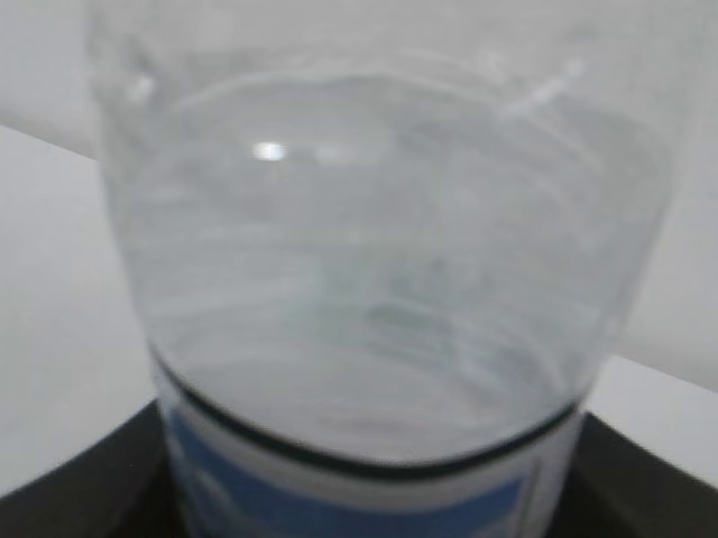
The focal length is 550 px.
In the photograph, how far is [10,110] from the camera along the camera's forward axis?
425 mm

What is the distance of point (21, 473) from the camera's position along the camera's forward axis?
18.5cm

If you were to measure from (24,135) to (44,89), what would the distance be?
0.146 ft

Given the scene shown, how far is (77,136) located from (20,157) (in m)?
0.04

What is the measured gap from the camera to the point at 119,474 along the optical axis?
0.07 meters

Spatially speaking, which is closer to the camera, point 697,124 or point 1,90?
point 697,124

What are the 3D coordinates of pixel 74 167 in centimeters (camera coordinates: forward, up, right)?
(38.0, 5.5, -19.6)

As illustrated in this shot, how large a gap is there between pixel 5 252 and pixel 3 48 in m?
0.20

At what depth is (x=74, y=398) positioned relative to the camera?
0.21 meters

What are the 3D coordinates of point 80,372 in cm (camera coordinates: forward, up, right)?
(22.5, -5.0, -11.4)

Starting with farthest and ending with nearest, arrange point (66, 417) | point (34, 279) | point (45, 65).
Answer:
1. point (45, 65)
2. point (34, 279)
3. point (66, 417)

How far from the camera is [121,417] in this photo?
0.21 metres

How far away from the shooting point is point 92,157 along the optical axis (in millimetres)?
411

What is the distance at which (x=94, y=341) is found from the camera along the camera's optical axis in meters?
0.24

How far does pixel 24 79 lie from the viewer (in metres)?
0.40

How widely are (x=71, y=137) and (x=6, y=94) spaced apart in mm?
65

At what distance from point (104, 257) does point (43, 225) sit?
5.1 cm

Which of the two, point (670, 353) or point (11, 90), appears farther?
point (11, 90)

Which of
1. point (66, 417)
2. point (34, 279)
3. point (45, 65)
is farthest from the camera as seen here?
point (45, 65)

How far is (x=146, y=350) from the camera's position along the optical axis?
24.0 centimetres

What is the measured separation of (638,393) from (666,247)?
0.07 metres

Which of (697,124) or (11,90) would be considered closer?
(697,124)

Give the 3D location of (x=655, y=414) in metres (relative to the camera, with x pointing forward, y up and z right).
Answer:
(0.236, -0.070, 0.125)
